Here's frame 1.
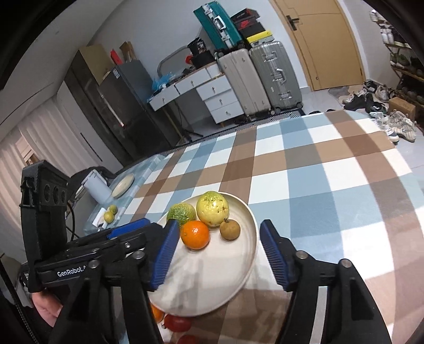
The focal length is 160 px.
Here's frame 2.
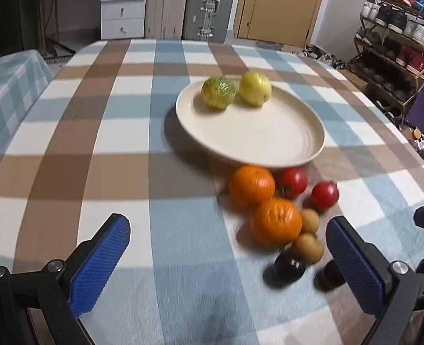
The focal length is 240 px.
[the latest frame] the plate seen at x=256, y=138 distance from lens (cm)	31.1
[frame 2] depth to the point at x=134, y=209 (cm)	22.4
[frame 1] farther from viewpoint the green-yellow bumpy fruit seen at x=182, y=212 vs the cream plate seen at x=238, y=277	green-yellow bumpy fruit
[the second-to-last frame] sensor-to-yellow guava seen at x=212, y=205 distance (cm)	22.3
